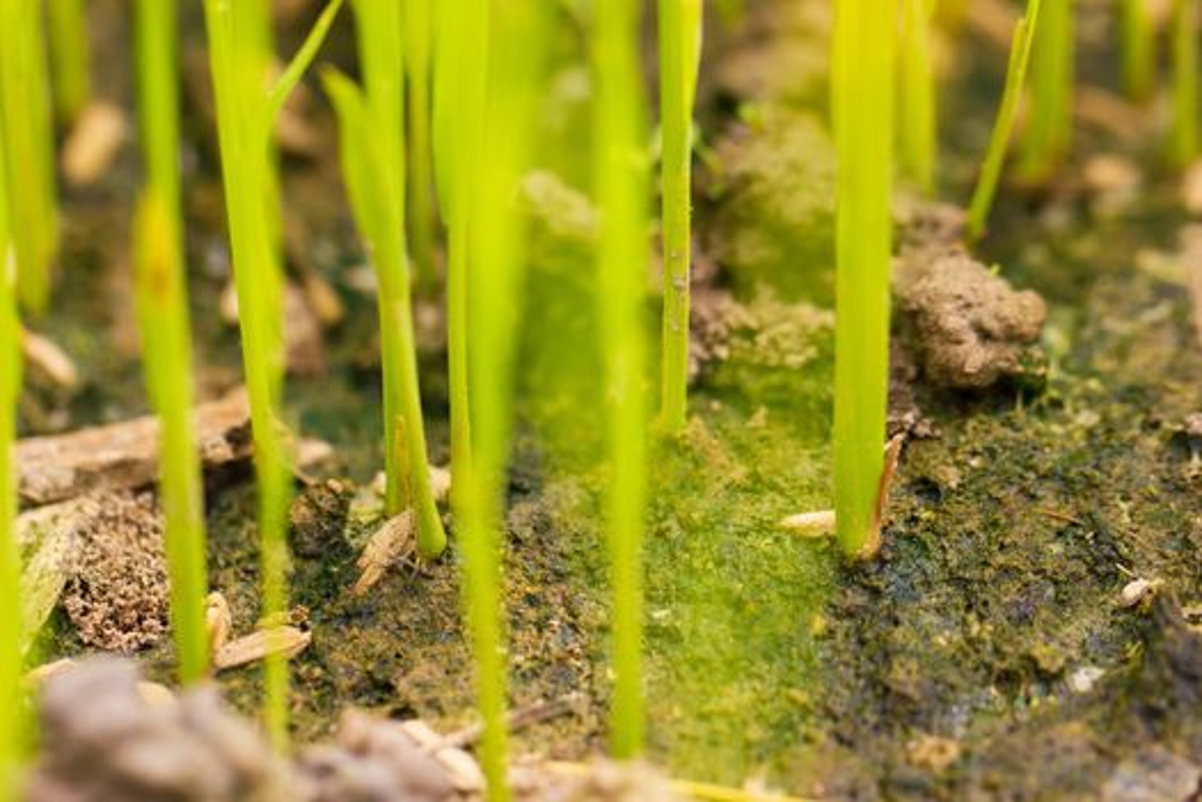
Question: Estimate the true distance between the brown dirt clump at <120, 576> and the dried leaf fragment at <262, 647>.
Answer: 1.6 centimetres

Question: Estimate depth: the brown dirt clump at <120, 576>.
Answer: 19.9 centimetres

